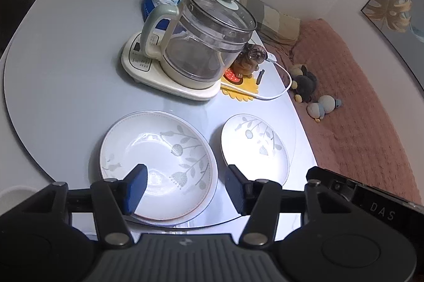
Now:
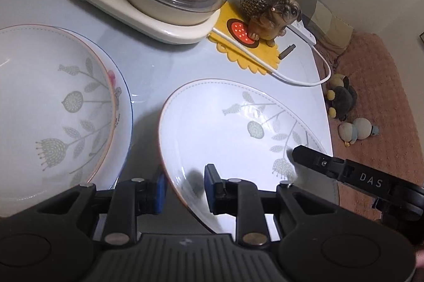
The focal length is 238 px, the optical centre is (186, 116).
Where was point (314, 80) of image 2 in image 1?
[282, 90]
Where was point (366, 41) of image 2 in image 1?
[314, 28]
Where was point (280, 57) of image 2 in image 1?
[257, 83]
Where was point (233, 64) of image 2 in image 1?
[234, 100]
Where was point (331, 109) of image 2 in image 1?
[297, 96]
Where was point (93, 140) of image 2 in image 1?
[199, 165]
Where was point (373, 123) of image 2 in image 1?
[335, 96]
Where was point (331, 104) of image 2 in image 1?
[296, 92]
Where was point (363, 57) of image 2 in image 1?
[314, 42]
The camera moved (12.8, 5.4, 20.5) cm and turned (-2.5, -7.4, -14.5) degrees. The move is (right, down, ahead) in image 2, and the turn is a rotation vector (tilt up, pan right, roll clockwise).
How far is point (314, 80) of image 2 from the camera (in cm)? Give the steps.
Match in image 1: (282, 90)
Lens distortion: too large to triangulate
Depth by eye ≈ 46.2 cm
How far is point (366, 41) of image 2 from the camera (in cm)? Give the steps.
Match in image 1: (314, 28)
Lens distortion: too large to triangulate
Depth by eye ≈ 132.4 cm
